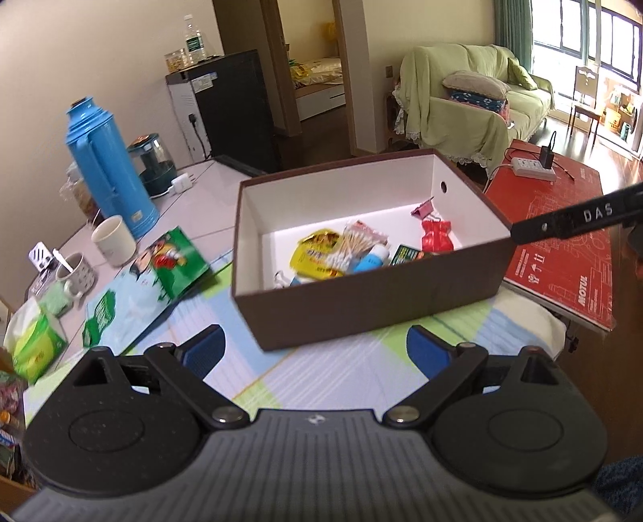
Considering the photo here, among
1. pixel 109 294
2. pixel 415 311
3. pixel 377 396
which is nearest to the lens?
pixel 377 396

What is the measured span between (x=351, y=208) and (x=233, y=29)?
2.984m

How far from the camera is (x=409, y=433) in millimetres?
53

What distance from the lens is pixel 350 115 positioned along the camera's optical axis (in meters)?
2.121

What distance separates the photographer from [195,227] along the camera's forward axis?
2.016 ft

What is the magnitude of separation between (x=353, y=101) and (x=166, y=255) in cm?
202.0

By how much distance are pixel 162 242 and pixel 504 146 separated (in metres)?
1.805

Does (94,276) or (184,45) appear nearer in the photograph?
(94,276)

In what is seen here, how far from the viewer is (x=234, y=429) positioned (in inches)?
2.20

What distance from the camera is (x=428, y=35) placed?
1854 mm

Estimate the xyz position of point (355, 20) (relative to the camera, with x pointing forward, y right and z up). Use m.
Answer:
(1.517, 0.264, 1.559)

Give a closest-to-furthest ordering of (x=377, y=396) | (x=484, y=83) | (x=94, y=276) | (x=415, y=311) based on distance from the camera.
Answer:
(x=377, y=396)
(x=415, y=311)
(x=94, y=276)
(x=484, y=83)

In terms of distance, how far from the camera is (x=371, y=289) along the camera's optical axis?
0.314 m

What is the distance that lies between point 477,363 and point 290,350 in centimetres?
31.7

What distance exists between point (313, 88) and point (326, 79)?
0.989 feet

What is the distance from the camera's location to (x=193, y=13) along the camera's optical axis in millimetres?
877

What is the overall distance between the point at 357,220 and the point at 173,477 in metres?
0.502

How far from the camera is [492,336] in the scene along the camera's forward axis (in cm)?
33.6

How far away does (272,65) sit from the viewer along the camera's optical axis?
235.4 cm

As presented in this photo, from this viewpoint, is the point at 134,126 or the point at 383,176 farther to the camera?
the point at 134,126

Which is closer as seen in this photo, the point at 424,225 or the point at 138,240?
the point at 424,225

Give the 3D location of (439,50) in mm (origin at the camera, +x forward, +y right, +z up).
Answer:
(1654, 888, 1480)

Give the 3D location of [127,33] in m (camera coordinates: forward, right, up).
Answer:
(0.751, -0.740, 0.879)
